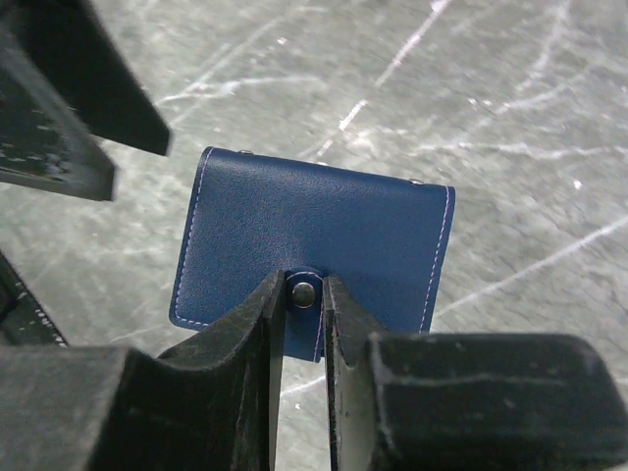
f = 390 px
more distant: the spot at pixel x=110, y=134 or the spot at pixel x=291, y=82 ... the spot at pixel x=291, y=82
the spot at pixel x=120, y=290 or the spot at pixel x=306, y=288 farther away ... the spot at pixel x=120, y=290
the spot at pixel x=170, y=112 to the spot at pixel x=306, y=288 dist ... 30 centimeters
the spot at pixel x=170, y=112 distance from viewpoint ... 36 centimeters
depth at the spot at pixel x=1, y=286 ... 36 centimeters
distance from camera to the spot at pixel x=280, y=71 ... 34 centimeters
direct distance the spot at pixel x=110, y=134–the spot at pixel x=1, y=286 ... 27 centimeters
